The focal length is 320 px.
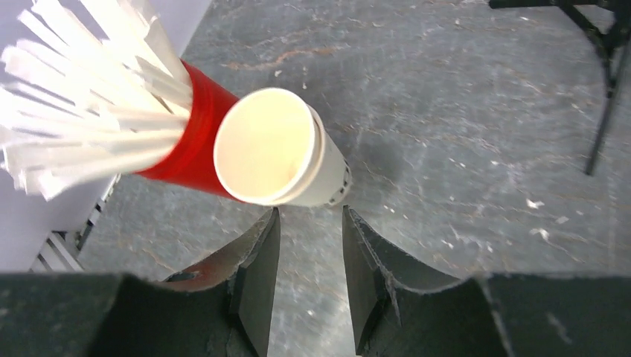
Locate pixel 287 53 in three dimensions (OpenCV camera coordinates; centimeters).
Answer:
(-3.4, -16.4, 41.5)

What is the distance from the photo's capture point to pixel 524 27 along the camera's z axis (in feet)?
0.99

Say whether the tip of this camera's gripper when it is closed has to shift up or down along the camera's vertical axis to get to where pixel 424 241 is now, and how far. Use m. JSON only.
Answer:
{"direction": "down", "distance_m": 0.040}

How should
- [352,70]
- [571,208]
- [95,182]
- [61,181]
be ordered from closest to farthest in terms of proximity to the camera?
[61,181] < [571,208] < [352,70] < [95,182]

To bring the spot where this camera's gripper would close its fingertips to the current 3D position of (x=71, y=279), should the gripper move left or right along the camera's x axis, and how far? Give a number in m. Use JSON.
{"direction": "left", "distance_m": 0.024}

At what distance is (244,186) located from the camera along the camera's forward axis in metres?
0.25

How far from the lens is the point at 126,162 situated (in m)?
0.22

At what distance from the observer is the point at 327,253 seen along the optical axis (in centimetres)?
33.2

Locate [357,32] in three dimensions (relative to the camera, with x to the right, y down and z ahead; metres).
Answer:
(0.052, -0.174, 0.378)

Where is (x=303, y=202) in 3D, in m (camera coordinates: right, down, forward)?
(-0.009, 0.020, 0.279)

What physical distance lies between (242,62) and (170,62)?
0.802 ft

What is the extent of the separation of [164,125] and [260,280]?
173 millimetres

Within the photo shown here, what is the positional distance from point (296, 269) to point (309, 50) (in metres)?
0.26

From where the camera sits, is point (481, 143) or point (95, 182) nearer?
point (481, 143)

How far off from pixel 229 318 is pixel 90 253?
0.54 meters

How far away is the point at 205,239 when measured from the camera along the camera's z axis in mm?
401

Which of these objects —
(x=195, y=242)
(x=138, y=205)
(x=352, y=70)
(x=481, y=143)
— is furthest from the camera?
(x=138, y=205)

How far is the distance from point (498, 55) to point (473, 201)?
14.5cm

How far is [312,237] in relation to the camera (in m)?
0.34

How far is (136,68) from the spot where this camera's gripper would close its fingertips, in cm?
13.0

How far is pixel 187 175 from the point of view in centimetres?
27.1

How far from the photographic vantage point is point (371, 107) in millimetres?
349

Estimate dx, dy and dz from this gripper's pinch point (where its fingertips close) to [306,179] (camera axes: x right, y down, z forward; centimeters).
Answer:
(-0.3, -1.7, 8.1)

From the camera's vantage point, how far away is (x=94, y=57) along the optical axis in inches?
8.23

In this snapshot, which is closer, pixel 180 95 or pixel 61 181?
pixel 61 181

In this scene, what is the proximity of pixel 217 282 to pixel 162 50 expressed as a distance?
0.19m
